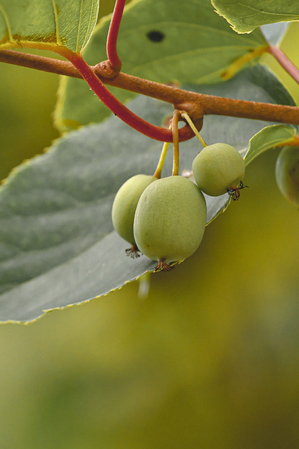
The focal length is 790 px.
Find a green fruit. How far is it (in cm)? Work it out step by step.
Location: (170, 219)
Edge pixels: (159, 260), (181, 176)
Span in pixels = √((181 − 159)² + (260 − 176)²) = 87 px
Actual span ≈ 2.5 cm
Distance from the camera = focal length × actual span / span in pixels = 790 × 2.5 / 87 = 22.7 cm
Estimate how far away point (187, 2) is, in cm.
30.8
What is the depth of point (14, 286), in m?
0.289
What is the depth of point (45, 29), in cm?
22.2
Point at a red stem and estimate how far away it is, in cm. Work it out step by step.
Location: (121, 107)
Edge pixels: (64, 54), (183, 140)
Span in pixels = √((183 − 64)² + (140 − 54)²) = 147 px
Actual span ≈ 4.2 cm
Distance from the camera = focal length × actual span / span in pixels = 790 × 4.2 / 147 = 22.6 cm
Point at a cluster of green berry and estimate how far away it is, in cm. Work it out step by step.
Location: (174, 206)
Edge pixels: (127, 250), (240, 156)
Span in pixels = √((240 − 127)² + (250 − 156)²) = 147 px
Actual span ≈ 4.2 cm
Distance from the camera = focal length × actual span / span in pixels = 790 × 4.2 / 147 = 22.6 cm
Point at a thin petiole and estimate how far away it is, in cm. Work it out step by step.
Location: (193, 128)
Edge pixels: (183, 111), (205, 145)
Span in pixels = √((205 − 183)² + (145 − 111)²) = 40 px
Actual span ≈ 1.2 cm
Distance from the camera = focal length × actual span / span in pixels = 790 × 1.2 / 40 = 23.7 cm
